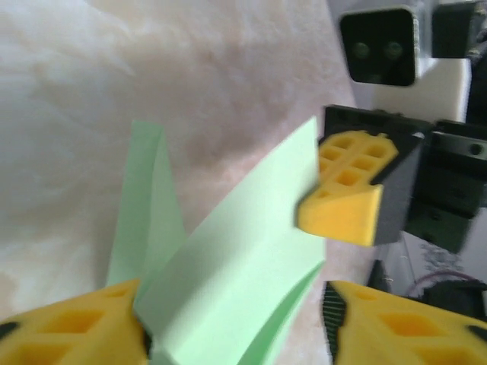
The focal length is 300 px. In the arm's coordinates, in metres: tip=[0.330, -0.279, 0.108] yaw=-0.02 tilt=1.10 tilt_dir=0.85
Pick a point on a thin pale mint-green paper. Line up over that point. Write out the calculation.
Thin pale mint-green paper: at (205, 308)
Where the gripper would land: (217, 293)
Gap right in the image ≈ -0.005 m
Gap up in the image ≈ -0.004 m
Image right, in the arm's axes = (cos(yaw), sin(yaw)) = (cos(-0.02), sin(-0.02)) = (1.000, -0.020)
Image up, in the arm's axes = (-sin(yaw), cos(yaw)) = (0.020, 1.000)
Move = gap right × image right + gap up × image up = -0.005 × (1.000, -0.020) + (-0.004) × (0.020, 1.000) = (-0.005, -0.004) m
Goal = tip + move = (0.330, -0.279) + (-0.005, -0.004) = (0.325, -0.283) m
Length of the move = √((-0.005)² + (-0.004)²) = 0.006 m
Lined up before moving (within 0.02 m)? 0.006 < 0.02, so yes
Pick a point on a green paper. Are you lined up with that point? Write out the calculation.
Green paper: at (149, 236)
Where the gripper would land: (217, 293)
Gap right in the image ≈ 0.022 m (as if seen from straight overhead; perspective puts the point's pixel left of the landing spot)
Gap up in the image ≈ 0.026 m
Image right, in the arm's axes = (cos(yaw), sin(yaw)) = (cos(-0.02), sin(-0.02)) = (1.000, -0.020)
Image up, in the arm's axes = (-sin(yaw), cos(yaw)) = (0.020, 1.000)
Move = gap right × image right + gap up × image up = 0.022 × (1.000, -0.020) + 0.026 × (0.020, 1.000) = (0.023, 0.026) m
Goal = tip + move = (0.330, -0.279) + (0.023, 0.026) = (0.353, -0.253) m
Length of the move = √(0.023² + 0.026²) = 0.035 m
Lined up (within 0.02 m)? 0.035 ≥ 0.02, so no
